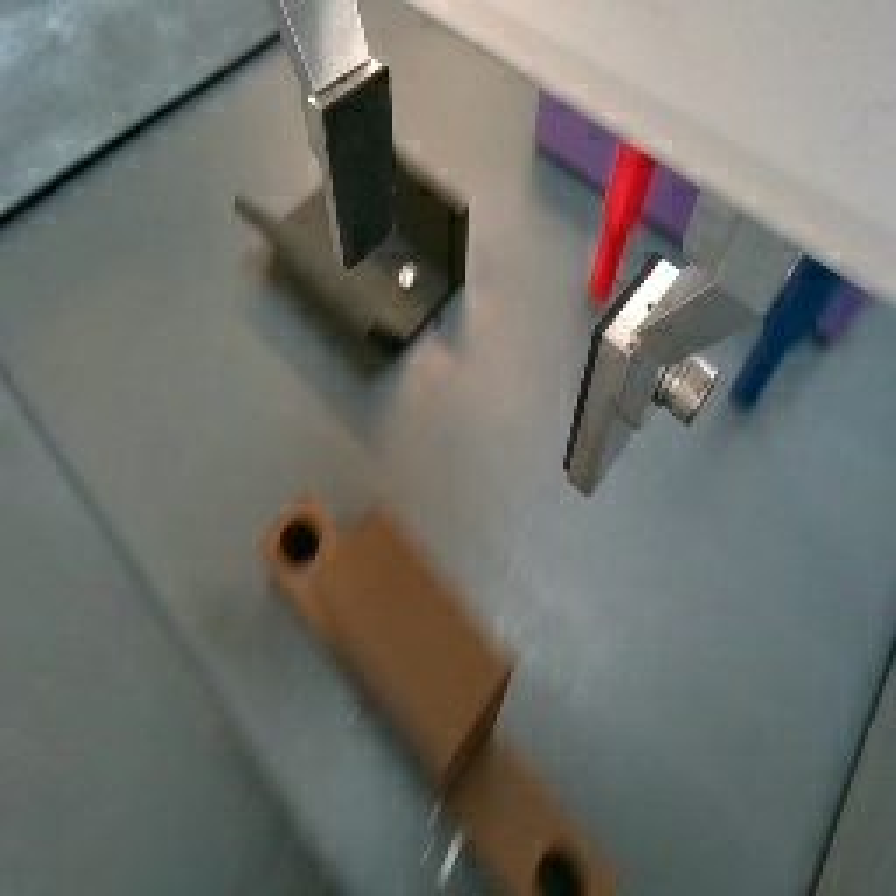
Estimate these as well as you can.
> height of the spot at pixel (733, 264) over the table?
19.8 cm
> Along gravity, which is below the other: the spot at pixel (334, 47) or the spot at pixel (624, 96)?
The spot at pixel (334, 47)
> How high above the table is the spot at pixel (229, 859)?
2.7 cm
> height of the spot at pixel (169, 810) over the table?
3.3 cm
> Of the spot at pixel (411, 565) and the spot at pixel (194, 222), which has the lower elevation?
The spot at pixel (194, 222)
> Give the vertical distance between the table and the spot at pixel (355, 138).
17.2 cm
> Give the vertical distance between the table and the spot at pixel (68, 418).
0.0 cm
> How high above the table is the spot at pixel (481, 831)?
3.0 cm
